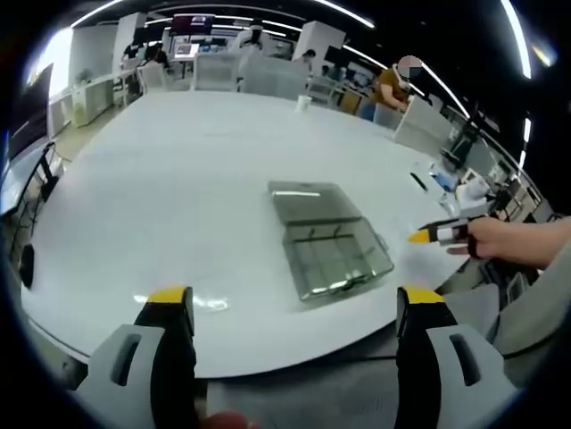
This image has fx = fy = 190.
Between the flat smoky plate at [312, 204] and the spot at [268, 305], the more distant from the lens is the flat smoky plate at [312, 204].
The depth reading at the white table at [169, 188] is 32.2 cm.
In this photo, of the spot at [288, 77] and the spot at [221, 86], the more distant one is the spot at [221, 86].
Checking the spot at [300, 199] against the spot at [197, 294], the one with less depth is the spot at [197, 294].
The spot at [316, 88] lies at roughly 257.4 cm from the camera.
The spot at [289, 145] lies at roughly 57.1 cm from the camera.
